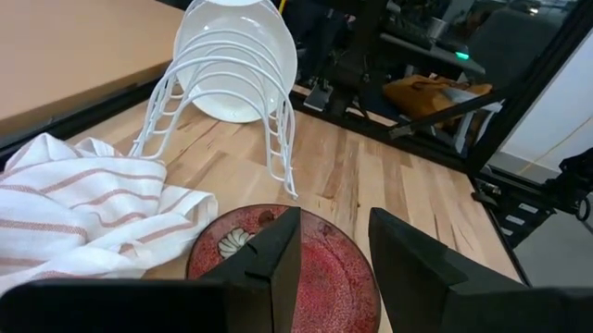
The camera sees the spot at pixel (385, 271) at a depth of 8.9 centimeters.
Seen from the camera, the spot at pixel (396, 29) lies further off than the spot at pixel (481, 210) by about 38.1 centimeters.
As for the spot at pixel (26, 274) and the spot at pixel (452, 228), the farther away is the spot at pixel (452, 228).
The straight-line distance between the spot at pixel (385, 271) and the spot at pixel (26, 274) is 30.3 centimeters.
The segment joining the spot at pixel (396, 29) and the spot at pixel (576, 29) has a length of 52.1 centimeters.
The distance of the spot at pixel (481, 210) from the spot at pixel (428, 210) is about 15.1 centimeters.
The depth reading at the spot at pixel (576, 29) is 59.1 centimeters.
